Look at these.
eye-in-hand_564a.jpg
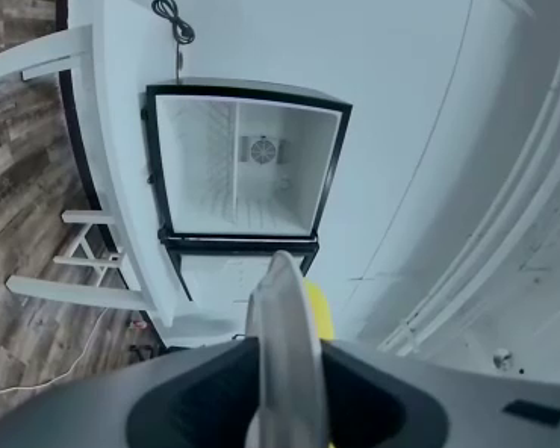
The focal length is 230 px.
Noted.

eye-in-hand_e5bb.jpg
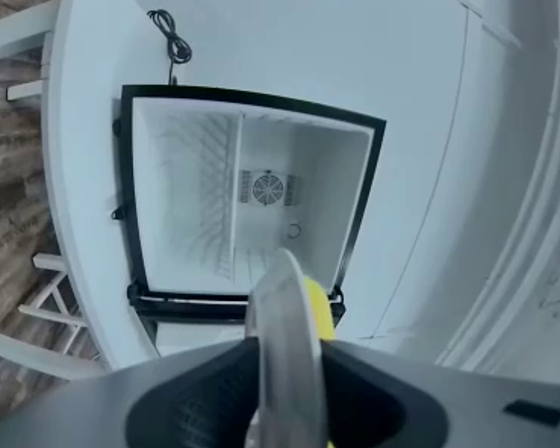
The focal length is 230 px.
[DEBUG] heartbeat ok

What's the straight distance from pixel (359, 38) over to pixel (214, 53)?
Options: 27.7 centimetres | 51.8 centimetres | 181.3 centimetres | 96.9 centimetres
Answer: 51.8 centimetres
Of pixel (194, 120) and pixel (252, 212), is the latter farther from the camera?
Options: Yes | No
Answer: Yes
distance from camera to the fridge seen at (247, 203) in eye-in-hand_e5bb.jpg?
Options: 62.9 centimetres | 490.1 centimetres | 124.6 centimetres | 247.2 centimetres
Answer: 62.9 centimetres
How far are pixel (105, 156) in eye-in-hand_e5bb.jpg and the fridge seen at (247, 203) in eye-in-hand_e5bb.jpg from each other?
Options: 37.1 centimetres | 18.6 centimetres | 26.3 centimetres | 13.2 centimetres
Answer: 37.1 centimetres
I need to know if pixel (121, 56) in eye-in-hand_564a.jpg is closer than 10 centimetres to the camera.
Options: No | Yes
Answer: No
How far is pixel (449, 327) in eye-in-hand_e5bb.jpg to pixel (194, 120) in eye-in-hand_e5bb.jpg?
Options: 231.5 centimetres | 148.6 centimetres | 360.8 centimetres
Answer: 231.5 centimetres
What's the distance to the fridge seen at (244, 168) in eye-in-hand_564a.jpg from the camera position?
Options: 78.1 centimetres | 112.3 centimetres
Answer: 78.1 centimetres
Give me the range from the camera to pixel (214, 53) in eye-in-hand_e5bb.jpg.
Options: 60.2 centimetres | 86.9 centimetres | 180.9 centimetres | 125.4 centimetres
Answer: 60.2 centimetres
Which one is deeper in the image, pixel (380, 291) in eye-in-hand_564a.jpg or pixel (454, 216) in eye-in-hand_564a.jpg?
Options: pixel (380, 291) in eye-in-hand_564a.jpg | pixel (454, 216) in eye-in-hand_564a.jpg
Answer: pixel (380, 291) in eye-in-hand_564a.jpg
